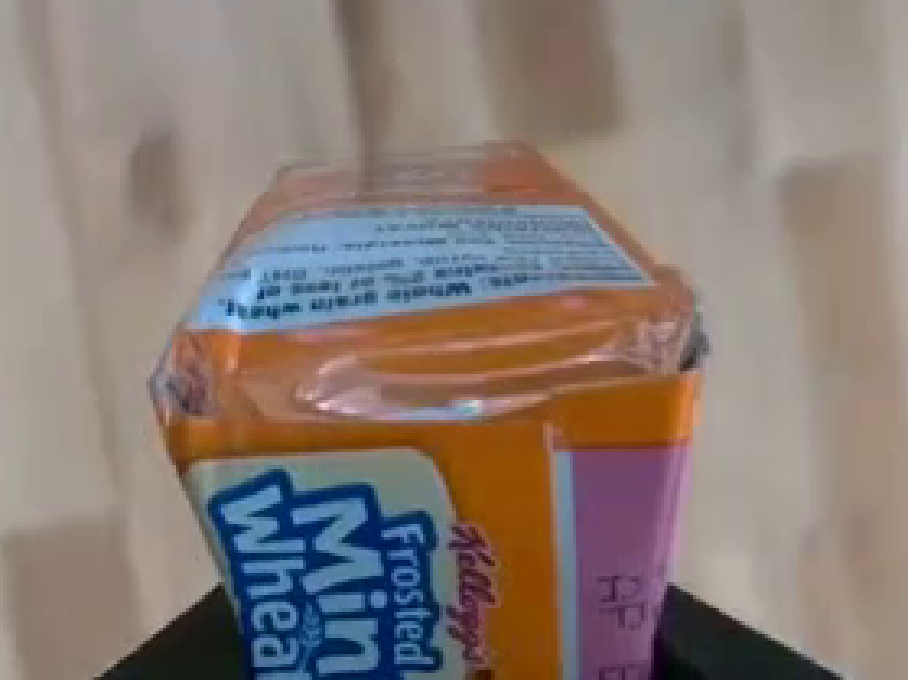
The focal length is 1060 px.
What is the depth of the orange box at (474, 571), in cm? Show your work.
True span: about 3.3 cm
Edge pixels: (222, 571), (665, 571)
Span in pixels = 665 - 222 = 443 px
Distance from the camera = focal length * true span / span in pixels = 1060 * 3.3 / 443 = 7.9 cm
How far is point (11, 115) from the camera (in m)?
0.335
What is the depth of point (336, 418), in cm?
7.5
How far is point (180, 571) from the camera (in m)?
0.333
